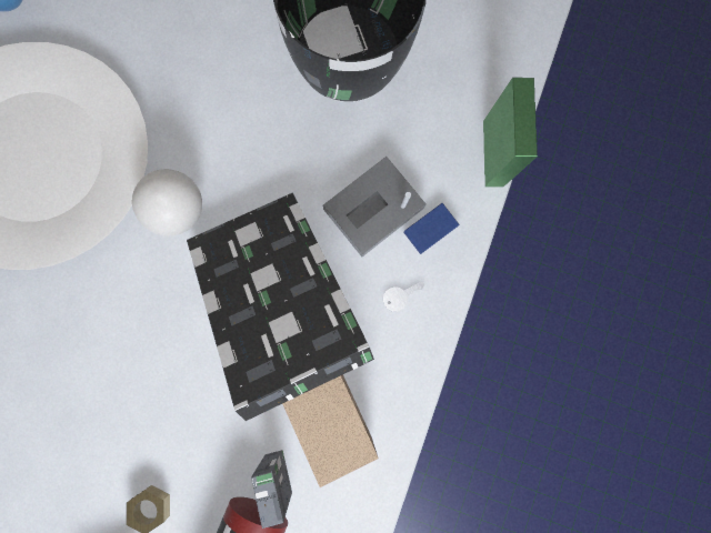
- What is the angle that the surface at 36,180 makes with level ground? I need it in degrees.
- 0 deg
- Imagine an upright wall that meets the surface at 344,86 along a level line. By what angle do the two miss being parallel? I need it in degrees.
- 6 deg
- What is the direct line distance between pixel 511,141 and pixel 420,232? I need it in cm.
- 14.1 centimeters
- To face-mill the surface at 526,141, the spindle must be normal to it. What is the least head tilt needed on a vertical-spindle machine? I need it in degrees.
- 0 deg
